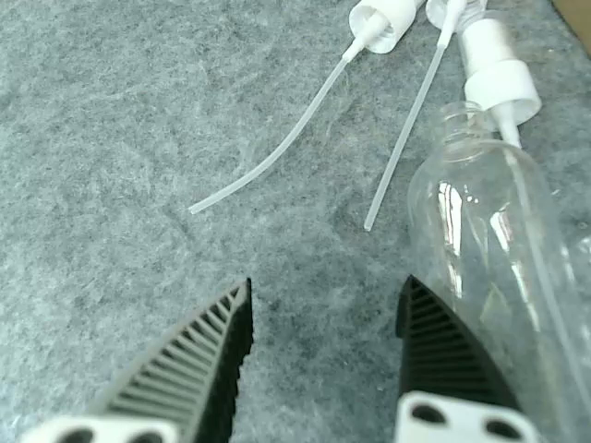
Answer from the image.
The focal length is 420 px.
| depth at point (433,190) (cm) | 14.0 |
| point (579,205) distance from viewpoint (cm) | 14.6 |
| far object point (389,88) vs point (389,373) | point (389,88) |
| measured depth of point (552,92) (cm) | 16.0 |
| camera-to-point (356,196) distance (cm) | 16.1 |
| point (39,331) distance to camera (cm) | 16.4 |
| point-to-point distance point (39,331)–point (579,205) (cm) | 20.7 |
